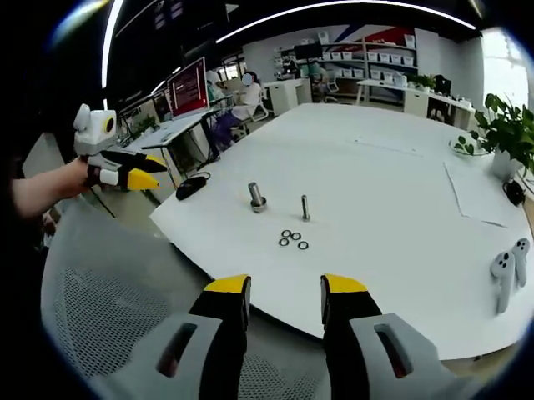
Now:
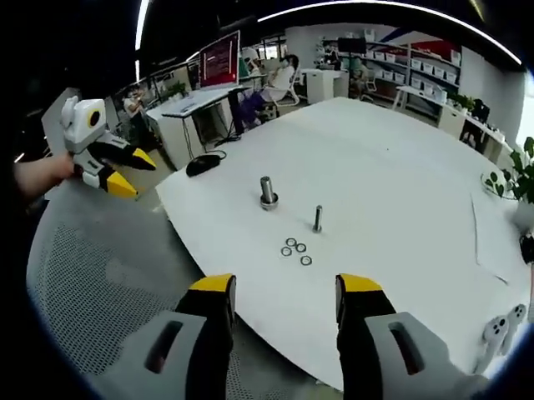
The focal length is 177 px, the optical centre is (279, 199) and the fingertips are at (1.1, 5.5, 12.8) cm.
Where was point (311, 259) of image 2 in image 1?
[307, 243]
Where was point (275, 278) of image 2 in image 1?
[279, 266]
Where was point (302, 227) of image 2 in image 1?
[293, 219]
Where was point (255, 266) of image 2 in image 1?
[259, 260]
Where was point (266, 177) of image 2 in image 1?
[253, 182]
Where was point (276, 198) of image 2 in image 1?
[264, 201]
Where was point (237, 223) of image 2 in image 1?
[234, 229]
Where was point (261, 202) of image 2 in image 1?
[252, 206]
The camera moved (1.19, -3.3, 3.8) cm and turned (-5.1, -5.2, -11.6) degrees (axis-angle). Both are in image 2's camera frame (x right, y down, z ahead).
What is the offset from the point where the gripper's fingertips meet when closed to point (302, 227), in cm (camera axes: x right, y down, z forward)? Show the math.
Same point in image 1: (293, 219)
Lens distortion: small
Without the rotation = (293, 219) rotated by (5.1, 5.2, 11.6) degrees = (306, 207)
Disparity in y = 207 − 227 = -20 px
Pixels from centre = 207 − 199 = 8 px
Depth = (focal length × move down − pixels from centre × move ahead) ÷ disparity = (177 × (-3.3) − 8 × 3.8) ÷ (-20) = (-584.1 − 30.4) ÷ (-20) = -614.5 ÷ (-20) = 30.7 cm
Right of the camera = (x − centre x) × depth ÷ focal length = (302 − 279) × 30.7 ÷ 177 = 4.0 cm
Down from the camera = (y − centre y) × depth ÷ focal length = (227 − 199) × 30.7 ÷ 177 = 4.9 cm
Offset = (right, down, depth) − fingertips = (4.0, 4.9, 30.7) − (1.1, 5.5, 12.8) = (2.9, -0.6, 17.9) cm
If I closed now, would that point be between the fingertips? no
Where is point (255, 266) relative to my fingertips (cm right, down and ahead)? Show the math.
Same point in image 1: (259, 260)
Lens distortion: small
Without the rotation = (259, 260) rotated by (5.1, 5.2, 11.6) degrees = (265, 239)
Disparity in y = 239 − 266 = -27 px
Pixels from centre = 239 − 199 = 40 px
Depth = (focal length × move down − pixels from centre × move ahead) ÷ disparity = (177 × (-3.3) − 40 × 3.8) ÷ (-27) = (-584.1 − 152) ÷ (-27) = -736.1 ÷ (-27) = 27.3 cm
Right of the camera ≈ -3.9 cm
Down from the camera ≈ 11.0 cm
Offset = (right, down, depth) − fingertips = (-3.9, 11.0, 27.3) − (1.1, 5.5, 12.8) = (-5.0, 5.5, 14.5) cm
If I closed now, would that point be between the fingertips? no
